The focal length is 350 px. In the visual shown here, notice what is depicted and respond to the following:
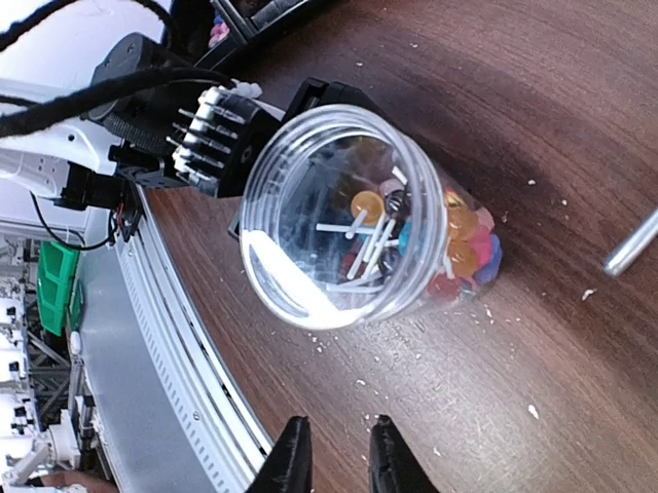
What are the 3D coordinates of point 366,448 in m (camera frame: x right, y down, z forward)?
(0.022, 0.139, 0.210)

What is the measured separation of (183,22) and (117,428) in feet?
2.27

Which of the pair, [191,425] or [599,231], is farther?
[191,425]

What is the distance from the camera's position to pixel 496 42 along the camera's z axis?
0.18m

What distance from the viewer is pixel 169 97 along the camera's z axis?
0.17 m

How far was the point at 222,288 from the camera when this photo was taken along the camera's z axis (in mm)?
320

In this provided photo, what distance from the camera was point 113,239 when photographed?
21.19 inches

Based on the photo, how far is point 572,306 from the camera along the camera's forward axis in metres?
0.15

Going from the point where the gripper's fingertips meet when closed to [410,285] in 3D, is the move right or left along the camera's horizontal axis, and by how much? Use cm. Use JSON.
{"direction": "right", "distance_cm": 1.8}

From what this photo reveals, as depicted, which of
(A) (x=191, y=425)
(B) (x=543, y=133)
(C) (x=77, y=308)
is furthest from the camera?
(C) (x=77, y=308)

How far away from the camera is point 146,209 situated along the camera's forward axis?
45.9 centimetres

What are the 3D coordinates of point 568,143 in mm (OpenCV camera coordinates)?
(128, -55, 155)

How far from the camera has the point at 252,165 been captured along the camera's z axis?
11.7 centimetres

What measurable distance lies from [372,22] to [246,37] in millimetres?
125

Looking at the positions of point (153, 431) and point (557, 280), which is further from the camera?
point (153, 431)

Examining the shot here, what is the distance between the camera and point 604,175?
142 mm

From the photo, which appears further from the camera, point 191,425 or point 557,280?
point 191,425

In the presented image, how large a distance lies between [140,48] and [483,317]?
23.9cm

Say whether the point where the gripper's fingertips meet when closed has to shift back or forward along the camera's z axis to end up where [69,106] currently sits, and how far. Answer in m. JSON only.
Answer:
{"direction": "back", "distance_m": 0.026}

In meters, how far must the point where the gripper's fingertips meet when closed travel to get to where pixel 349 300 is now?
0.04

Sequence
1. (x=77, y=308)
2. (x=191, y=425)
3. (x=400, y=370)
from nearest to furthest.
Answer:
(x=400, y=370), (x=191, y=425), (x=77, y=308)

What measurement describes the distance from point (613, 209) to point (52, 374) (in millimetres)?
4362

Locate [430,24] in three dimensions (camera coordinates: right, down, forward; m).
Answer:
(0.070, -0.160, 0.212)

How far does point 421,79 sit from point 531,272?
0.472ft

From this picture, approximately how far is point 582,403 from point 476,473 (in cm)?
7.5

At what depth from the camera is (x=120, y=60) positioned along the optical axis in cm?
15.6

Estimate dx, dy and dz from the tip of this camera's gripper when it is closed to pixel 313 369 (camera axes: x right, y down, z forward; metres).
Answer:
(-0.017, 0.037, 0.152)
